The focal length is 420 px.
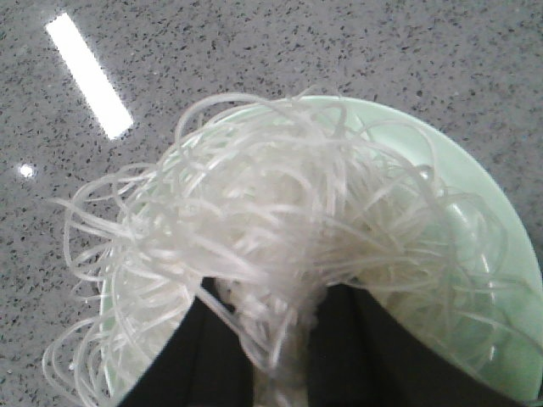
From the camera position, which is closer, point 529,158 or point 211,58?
point 529,158

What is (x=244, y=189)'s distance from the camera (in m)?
0.120

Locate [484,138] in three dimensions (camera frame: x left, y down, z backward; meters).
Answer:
(-0.102, -0.026, -0.200)

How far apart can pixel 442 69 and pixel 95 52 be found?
206mm

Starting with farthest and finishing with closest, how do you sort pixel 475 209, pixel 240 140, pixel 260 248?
pixel 475 209, pixel 240 140, pixel 260 248

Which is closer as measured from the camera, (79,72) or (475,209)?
(475,209)

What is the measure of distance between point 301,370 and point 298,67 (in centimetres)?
17.7

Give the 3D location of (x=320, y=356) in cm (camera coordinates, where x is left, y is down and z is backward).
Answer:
(-1.0, 3.3, -8.4)

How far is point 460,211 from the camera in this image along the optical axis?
181 mm

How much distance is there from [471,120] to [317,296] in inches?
5.84

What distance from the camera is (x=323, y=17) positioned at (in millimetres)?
240

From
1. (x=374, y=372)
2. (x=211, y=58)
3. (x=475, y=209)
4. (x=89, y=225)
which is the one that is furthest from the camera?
(x=211, y=58)

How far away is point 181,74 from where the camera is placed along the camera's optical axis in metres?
0.248

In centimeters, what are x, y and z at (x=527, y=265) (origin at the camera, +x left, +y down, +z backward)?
(-9.9, 2.8, -16.2)

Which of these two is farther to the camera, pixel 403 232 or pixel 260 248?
pixel 403 232

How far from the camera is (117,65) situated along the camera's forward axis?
259mm

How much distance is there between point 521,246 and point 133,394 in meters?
0.154

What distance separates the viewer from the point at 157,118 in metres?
0.242

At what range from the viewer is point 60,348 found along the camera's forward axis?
0.212m

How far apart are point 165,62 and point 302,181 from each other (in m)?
0.171

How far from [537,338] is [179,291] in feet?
0.428

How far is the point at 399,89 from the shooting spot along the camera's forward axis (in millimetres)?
217

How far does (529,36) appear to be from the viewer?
0.211 metres
